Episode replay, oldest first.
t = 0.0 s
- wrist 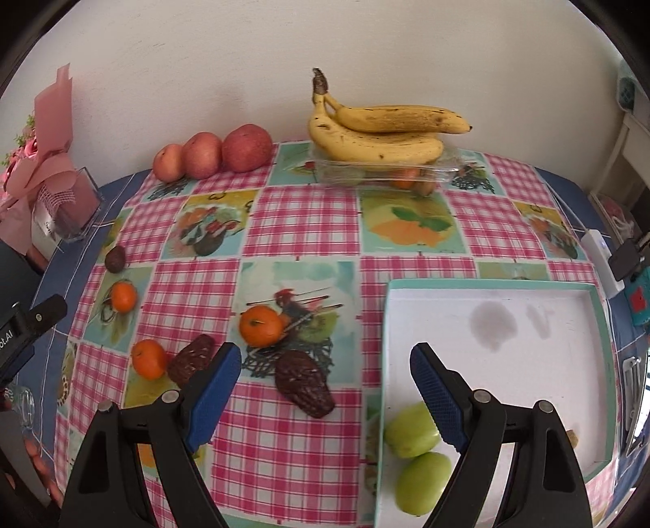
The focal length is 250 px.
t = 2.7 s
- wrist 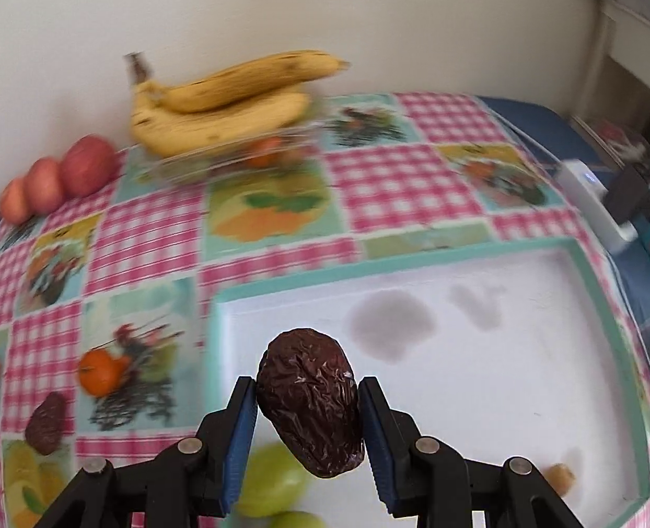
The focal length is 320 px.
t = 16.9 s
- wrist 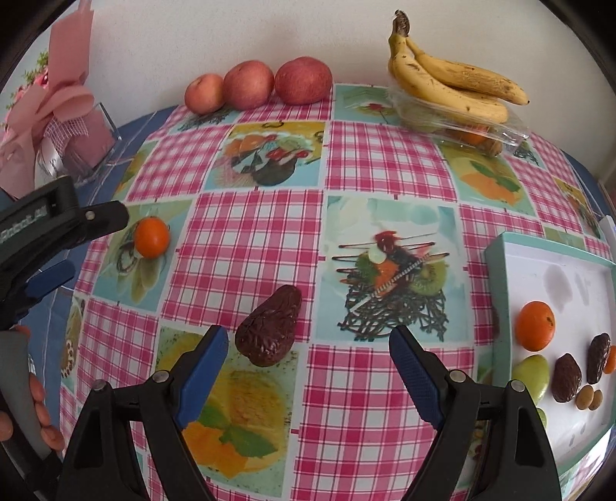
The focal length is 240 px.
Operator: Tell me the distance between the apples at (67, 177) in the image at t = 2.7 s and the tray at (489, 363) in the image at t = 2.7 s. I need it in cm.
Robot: 46.2
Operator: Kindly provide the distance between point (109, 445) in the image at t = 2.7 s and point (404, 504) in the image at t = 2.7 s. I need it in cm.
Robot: 21.4
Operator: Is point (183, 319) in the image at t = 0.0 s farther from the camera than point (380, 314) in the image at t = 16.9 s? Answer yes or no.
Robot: Yes.
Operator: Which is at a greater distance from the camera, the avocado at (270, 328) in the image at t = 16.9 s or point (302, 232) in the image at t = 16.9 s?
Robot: point (302, 232) in the image at t = 16.9 s
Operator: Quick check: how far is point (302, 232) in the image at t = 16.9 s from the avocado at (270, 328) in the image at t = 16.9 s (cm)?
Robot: 8.2
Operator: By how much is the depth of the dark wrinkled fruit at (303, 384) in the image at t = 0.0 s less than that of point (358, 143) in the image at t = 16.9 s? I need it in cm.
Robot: 5.4
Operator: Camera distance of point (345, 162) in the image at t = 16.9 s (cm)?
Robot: 20.4
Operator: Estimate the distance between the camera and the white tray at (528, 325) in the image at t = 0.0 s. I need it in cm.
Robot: 18.7
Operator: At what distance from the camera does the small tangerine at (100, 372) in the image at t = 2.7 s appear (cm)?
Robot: 17.0
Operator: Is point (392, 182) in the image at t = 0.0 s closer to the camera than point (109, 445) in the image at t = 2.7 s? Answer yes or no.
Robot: No.
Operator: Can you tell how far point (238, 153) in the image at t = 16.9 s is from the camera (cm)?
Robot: 22.4
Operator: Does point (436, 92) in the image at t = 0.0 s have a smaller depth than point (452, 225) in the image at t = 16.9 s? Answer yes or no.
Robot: No.
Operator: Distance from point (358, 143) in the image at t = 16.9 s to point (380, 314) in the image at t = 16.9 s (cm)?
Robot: 17.0
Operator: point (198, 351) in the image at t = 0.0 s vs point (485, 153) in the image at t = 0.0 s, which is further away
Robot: point (485, 153) in the image at t = 0.0 s
